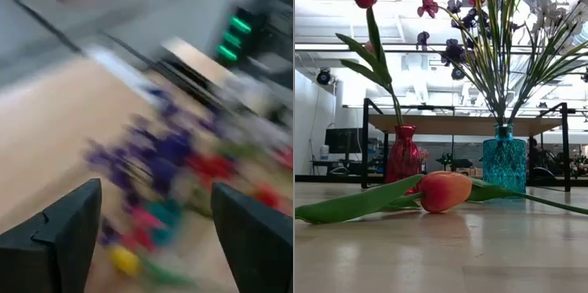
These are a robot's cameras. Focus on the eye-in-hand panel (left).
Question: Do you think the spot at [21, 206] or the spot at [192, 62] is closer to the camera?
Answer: the spot at [21, 206]

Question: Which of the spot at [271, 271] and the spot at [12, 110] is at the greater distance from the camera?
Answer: the spot at [12, 110]

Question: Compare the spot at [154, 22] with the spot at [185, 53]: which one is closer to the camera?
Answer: the spot at [185, 53]

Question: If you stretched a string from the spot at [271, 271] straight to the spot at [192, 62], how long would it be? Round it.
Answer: 79cm

